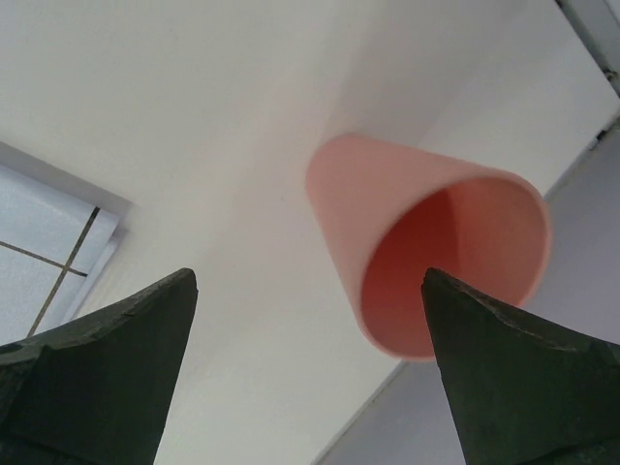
[request] Tell me the distance from the viewpoint to the spot at pixel [223, 206].
[reply] It's about 24.7 cm away.
[request] As seen in the photo, which lies farther from the camera: the cup at [426, 242] or the spot at pixel [386, 425]?
[reply] Looks like the spot at pixel [386, 425].
[request] How far is the cup at [426, 242] located from the spot at pixel [539, 264]?
[reply] roughly 6.5 cm
[request] For this image, determine the depth of the spot at pixel [192, 330].
[reply] About 28.1 cm.
[request] What's the as-the-crow-flies distance from the spot at pixel [192, 330] to the spot at pixel [223, 206]?
[reply] That's roughly 10.1 cm.
[request] Which lies at a shorter distance from the camera: the spot at pixel [260, 196] or the spot at pixel [123, 447]?
[reply] Pretty sure it's the spot at pixel [123, 447].
[request] From the camera's point of view, is the spot at pixel [539, 264] more than 7 cm away?
[reply] Yes.
